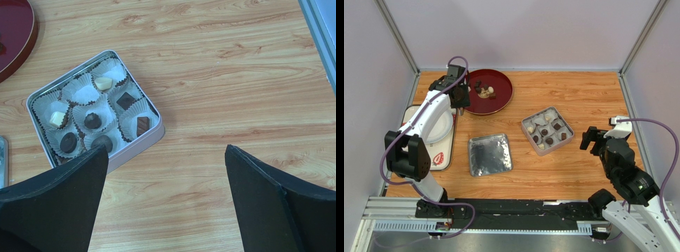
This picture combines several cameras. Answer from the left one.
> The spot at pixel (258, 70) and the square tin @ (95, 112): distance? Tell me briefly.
~0.312 metres
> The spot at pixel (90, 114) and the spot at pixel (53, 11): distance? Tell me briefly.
~0.332 metres
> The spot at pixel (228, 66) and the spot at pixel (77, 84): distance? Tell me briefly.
~0.289 metres
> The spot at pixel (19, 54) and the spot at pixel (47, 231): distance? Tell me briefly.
~0.520 metres
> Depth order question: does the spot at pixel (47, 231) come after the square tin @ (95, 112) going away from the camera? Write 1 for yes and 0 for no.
0
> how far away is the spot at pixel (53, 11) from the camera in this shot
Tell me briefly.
That's 0.545 metres.
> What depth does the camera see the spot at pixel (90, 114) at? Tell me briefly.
Maybe 0.397 metres.
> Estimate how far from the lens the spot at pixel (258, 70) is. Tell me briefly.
Around 0.425 metres.
